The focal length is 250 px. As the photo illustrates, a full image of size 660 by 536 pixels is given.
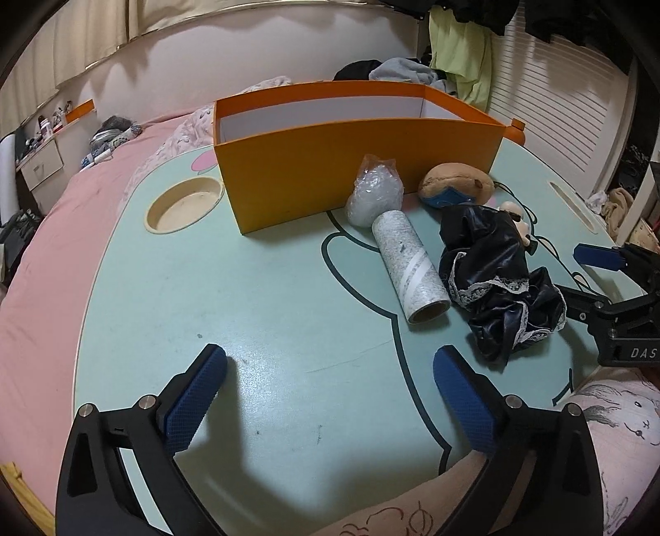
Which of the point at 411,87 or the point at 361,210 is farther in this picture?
the point at 411,87

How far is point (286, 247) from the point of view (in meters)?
0.157

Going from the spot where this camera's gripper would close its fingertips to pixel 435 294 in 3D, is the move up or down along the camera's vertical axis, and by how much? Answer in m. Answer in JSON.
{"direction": "up", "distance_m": 0.027}

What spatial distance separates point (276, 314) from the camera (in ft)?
0.422

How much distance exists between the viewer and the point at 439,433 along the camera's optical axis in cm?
9.0

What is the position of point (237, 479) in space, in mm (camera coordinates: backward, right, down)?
(-77, -38, 86)

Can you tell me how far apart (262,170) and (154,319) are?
10.9 cm

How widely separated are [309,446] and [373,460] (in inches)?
1.10

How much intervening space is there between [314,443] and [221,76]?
4.745ft

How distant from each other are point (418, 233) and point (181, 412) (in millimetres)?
166

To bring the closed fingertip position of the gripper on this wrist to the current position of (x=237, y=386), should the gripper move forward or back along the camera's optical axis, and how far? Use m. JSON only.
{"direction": "back", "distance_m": 0.026}

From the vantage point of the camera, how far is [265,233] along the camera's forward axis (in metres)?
0.165

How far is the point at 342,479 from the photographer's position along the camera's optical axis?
0.080 metres

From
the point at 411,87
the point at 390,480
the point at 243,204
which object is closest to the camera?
the point at 390,480

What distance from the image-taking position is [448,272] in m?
0.121

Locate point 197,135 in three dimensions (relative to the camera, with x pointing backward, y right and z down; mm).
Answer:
(-662, -428, -463)

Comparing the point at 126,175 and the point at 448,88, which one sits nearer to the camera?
the point at 126,175

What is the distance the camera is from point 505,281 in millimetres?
97

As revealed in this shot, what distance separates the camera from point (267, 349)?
117 mm

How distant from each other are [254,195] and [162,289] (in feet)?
0.276

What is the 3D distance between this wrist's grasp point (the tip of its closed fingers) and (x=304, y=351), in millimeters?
18

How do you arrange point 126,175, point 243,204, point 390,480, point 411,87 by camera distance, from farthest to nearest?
point 126,175
point 411,87
point 243,204
point 390,480

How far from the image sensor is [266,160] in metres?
0.126

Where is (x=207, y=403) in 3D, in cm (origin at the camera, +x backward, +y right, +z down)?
(-8.4, -4.8, 5.1)

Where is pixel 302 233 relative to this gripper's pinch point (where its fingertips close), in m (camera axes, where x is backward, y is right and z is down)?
(-0.034, -0.017, -0.063)

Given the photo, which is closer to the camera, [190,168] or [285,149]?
[285,149]
